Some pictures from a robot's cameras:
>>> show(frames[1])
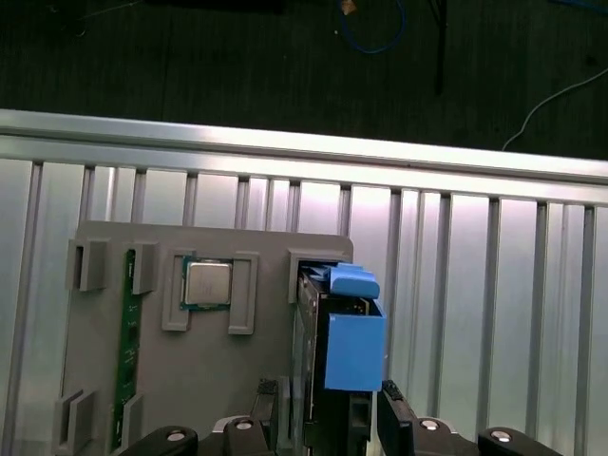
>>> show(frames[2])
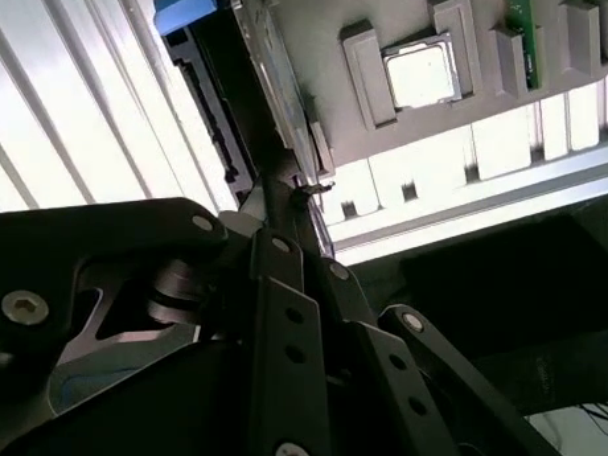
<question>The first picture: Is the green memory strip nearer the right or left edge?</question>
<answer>left</answer>
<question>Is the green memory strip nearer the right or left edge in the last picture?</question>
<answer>right</answer>
